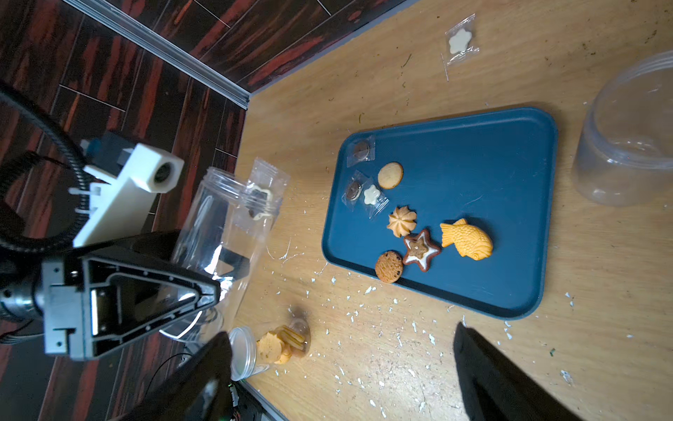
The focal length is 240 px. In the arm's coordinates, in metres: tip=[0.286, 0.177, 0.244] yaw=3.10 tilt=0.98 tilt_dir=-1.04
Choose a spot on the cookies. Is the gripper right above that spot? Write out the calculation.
Cookies: at (419, 250)
Spot straight below the gripper: (469, 310)
Offset right in the picture ≈ -0.047 m
Offset up in the picture ≈ 0.065 m
Picture right, in the arm's axes = (cos(yaw), sin(yaw)) = (cos(3.10), sin(3.10)) = (-0.999, 0.042)
Picture up, in the arm's axes = (-sin(yaw), cos(yaw)) = (-0.042, -0.999)
Move = offset right * picture right + offset up * picture up = -0.047 * (-0.999, 0.042) + 0.065 * (-0.042, -0.999) = (0.044, -0.067) m
Target = tip + move = (0.286, 0.177) + (0.044, -0.067) = (0.330, 0.110) m
Length of the move = sqrt(0.044^2 + (-0.067)^2) = 0.080 m
Lined up (within 0.02 m)? 0.080 >= 0.02, so no
